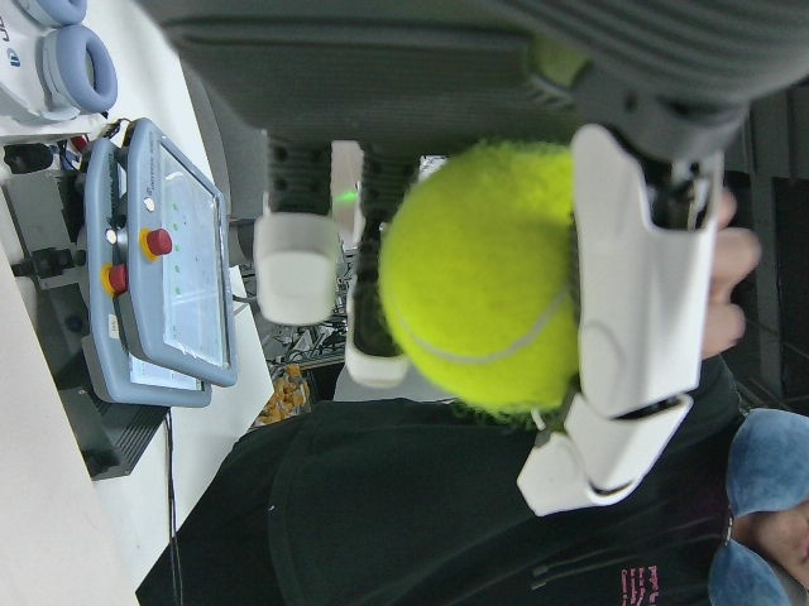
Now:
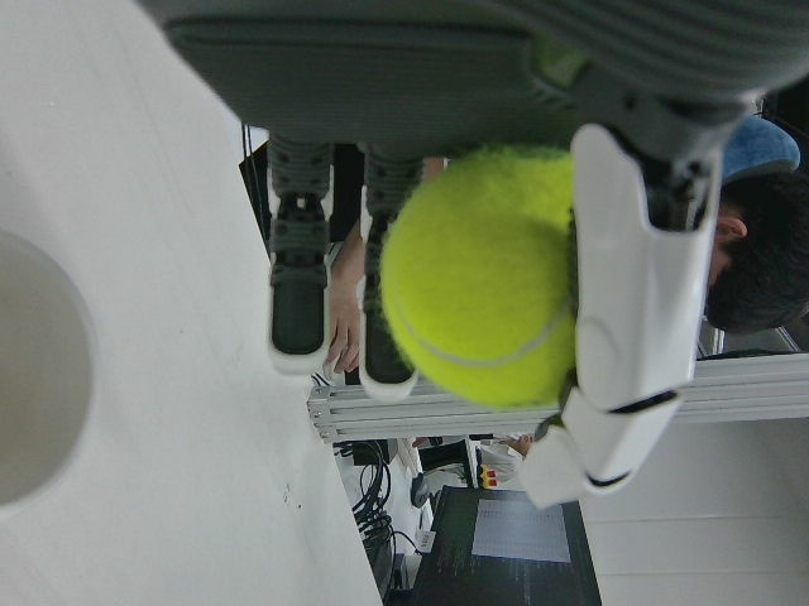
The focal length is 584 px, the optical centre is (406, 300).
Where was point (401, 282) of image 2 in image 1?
moved
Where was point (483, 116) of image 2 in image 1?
on the gripper
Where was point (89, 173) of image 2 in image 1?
out of view
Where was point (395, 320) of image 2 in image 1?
moved
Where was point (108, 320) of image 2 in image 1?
out of view
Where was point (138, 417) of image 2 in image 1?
out of view
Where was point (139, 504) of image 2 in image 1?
out of view
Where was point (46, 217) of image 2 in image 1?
out of view
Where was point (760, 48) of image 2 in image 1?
on the gripper
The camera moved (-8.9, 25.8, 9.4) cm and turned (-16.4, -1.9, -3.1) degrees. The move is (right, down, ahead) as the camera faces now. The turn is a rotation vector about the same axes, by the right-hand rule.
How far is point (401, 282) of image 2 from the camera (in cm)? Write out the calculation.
Match in image 1: it moved, so can't triangulate
Depth by eye ≈ 11.4 cm
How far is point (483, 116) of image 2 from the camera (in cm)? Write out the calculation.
Match in image 1: it moves with the camera, so can't triangulate
Depth by eye ≈ 9.7 cm
